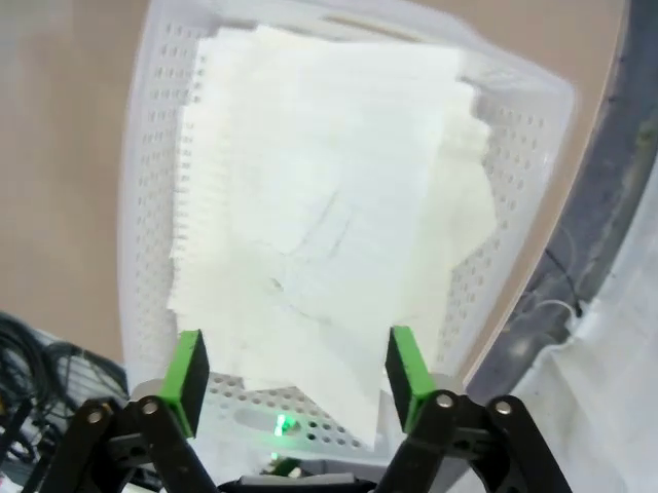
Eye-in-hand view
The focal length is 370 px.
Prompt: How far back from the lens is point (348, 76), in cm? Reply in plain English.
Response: From the lens, point (348, 76) is about 20.1cm away.

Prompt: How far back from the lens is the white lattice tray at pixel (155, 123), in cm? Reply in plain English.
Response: From the lens, the white lattice tray at pixel (155, 123) is about 17.8cm away.

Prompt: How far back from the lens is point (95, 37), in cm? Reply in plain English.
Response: From the lens, point (95, 37) is about 20.0cm away.

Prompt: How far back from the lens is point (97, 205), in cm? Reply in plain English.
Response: From the lens, point (97, 205) is about 25.7cm away.

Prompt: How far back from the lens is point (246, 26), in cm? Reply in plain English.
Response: From the lens, point (246, 26) is about 19.1cm away.

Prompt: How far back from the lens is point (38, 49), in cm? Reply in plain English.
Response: From the lens, point (38, 49) is about 19.9cm away.

